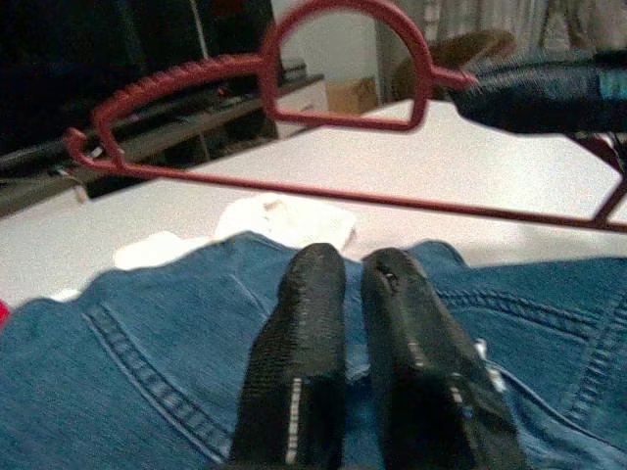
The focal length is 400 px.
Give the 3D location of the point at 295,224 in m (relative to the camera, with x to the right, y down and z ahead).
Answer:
(-0.023, -0.012, 0.403)

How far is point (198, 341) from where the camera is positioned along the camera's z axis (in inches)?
6.70

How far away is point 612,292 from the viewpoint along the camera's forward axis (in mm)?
167

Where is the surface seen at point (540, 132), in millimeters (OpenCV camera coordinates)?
(96, -45, 170)

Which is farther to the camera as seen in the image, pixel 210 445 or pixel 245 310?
pixel 245 310

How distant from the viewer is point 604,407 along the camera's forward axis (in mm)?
143

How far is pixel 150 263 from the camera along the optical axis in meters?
0.360

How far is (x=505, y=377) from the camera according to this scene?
15.8 centimetres

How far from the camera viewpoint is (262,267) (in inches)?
11.78

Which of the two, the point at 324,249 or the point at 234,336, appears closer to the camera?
the point at 324,249

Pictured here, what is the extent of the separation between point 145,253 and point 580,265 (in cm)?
34.5

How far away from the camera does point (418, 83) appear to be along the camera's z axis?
7.00 inches

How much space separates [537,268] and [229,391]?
147 millimetres

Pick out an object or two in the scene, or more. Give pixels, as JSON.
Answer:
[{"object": "hanger", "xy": [294, 189]}]

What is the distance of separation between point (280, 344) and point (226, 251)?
27.3 cm

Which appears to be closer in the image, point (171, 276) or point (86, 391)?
point (86, 391)

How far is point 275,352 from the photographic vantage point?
0.062 meters

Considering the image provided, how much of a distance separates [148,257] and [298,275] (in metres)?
0.331
